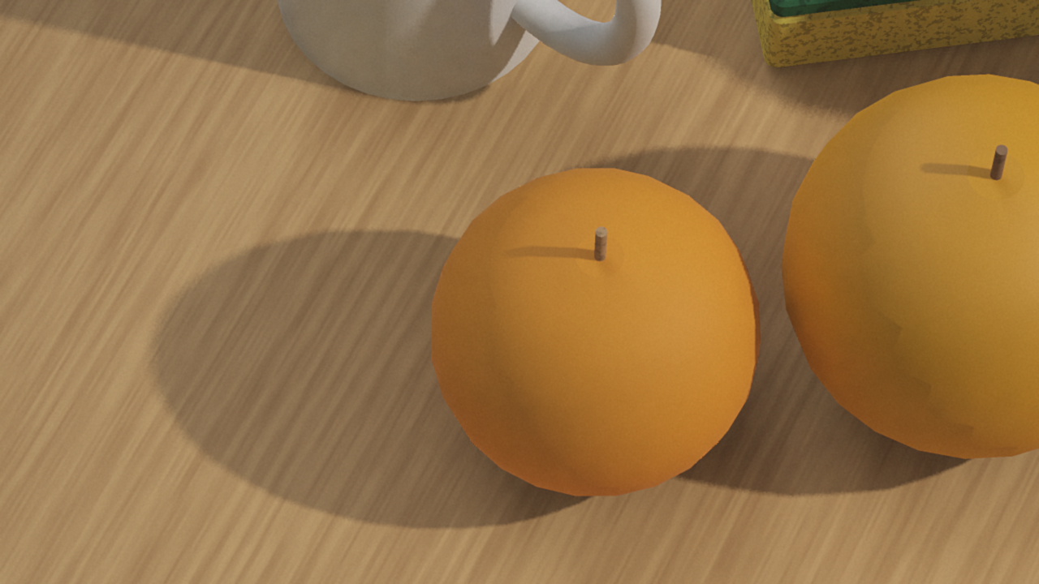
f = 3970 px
What's the as-the-crow-flies distance from point <557, 362> to point <1036, 395> in centimeters? No need to be exact.
Answer:
10 cm
Give me the range from the camera to point <95, 137>. Give it in centimeters. No need to be exact.
Answer:
92 cm
How far is point <519, 321> from where the picture was taken in centimeters? No need to be exact.
Answer:
83 cm
Point <519, 321> from point <95, 137>, distance in centimeters? No need to be exact.
Answer:
14 cm
